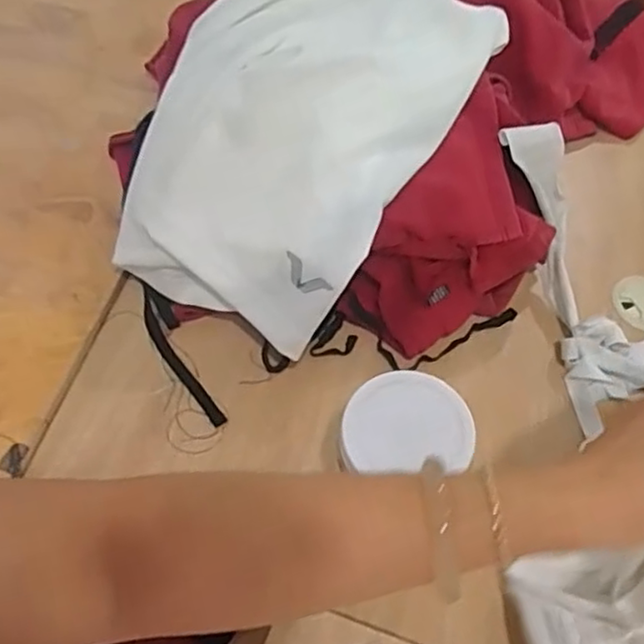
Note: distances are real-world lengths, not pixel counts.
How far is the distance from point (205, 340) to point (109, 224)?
15.8 cm

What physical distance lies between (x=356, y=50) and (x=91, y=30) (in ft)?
1.40

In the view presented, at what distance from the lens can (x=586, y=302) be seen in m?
0.66

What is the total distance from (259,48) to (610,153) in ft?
1.45

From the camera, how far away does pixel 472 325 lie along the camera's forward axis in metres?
0.63

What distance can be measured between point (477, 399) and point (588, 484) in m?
0.29

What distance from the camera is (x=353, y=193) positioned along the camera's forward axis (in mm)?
543

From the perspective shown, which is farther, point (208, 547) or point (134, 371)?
point (134, 371)

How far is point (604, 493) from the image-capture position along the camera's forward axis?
29.7 centimetres

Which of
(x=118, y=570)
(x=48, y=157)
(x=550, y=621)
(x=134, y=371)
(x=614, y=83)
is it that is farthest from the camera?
(x=614, y=83)

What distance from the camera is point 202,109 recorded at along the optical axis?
0.55m

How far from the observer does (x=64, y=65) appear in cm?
78.5

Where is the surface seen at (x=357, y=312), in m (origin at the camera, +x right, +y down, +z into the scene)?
(0.034, -0.008, 0.620)

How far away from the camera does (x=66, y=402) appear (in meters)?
0.57

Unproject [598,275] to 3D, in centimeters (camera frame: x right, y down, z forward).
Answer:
(29.1, -4.9, 67.9)

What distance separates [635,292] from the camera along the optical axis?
2.161 ft

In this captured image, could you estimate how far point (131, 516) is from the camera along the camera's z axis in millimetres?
301

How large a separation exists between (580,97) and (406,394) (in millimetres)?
497

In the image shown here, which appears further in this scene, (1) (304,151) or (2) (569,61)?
(2) (569,61)

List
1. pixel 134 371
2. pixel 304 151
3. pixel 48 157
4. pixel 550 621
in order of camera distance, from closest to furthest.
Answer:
pixel 550 621 < pixel 304 151 < pixel 134 371 < pixel 48 157

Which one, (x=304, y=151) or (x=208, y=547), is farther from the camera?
(x=304, y=151)

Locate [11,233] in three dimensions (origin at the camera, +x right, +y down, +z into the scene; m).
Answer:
(-0.292, -0.083, 0.658)

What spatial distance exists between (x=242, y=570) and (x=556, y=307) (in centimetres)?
46.0
